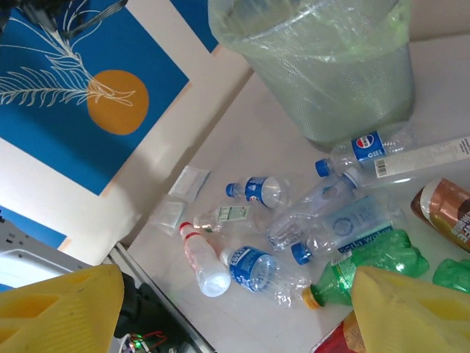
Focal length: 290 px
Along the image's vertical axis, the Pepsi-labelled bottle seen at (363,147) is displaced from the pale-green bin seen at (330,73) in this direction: down.
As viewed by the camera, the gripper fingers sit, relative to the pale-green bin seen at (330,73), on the left.
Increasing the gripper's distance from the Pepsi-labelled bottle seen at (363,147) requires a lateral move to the left.
